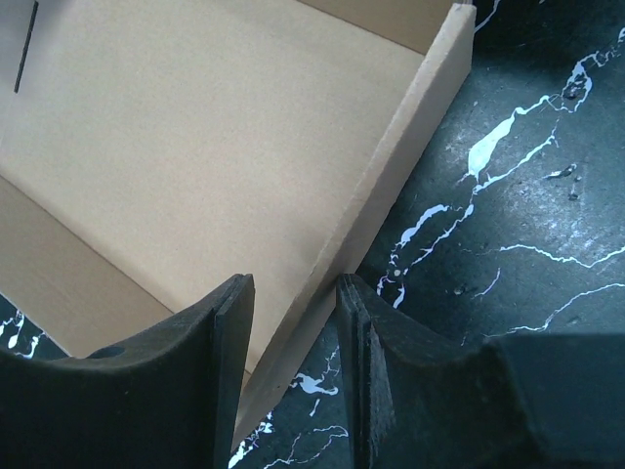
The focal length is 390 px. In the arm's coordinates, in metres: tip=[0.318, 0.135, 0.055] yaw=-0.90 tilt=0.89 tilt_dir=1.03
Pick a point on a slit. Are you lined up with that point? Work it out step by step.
Slit: pixel (22, 63)
Going straight down, the gripper lands at: (326, 268)
Gap right in the image ≈ -0.211 m
Gap up in the image ≈ 0.124 m
Image right, in the arm's axes = (cos(yaw), sin(yaw)) = (cos(-0.90), sin(-0.90)) = (0.622, -0.783)
Image up, in the arm's axes = (-sin(yaw), cos(yaw)) = (0.783, 0.622)
Move = gap right · image right + gap up · image up = -0.211 · (0.622, -0.783) + 0.124 · (0.783, 0.622) = (-0.034, 0.242) m
Goal = tip + move = (0.318, 0.135) + (-0.034, 0.242) = (0.284, 0.377) m
Length of the move = √((-0.034)² + 0.242²) = 0.244 m
Lined up (within 0.02 m)? 0.244 ≥ 0.02, so no
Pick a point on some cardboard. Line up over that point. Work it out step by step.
Cardboard: pixel (191, 144)
Going straight down, the gripper lands at: (326, 268)
Gap right in the image ≈ -0.076 m
Gap up in the image ≈ 0.063 m
Image right, in the arm's axes = (cos(yaw), sin(yaw)) = (cos(-0.90), sin(-0.90)) = (0.622, -0.783)
Image up, in the arm's axes = (-sin(yaw), cos(yaw)) = (0.783, 0.622)
Move = gap right · image right + gap up · image up = -0.076 · (0.622, -0.783) + 0.063 · (0.783, 0.622) = (0.002, 0.099) m
Goal = tip + move = (0.318, 0.135) + (0.002, 0.099) = (0.320, 0.234) m
Length of the move = √(0.002² + 0.099²) = 0.099 m
Already lined up (within 0.02 m)? 0.099 ≥ 0.02, so no
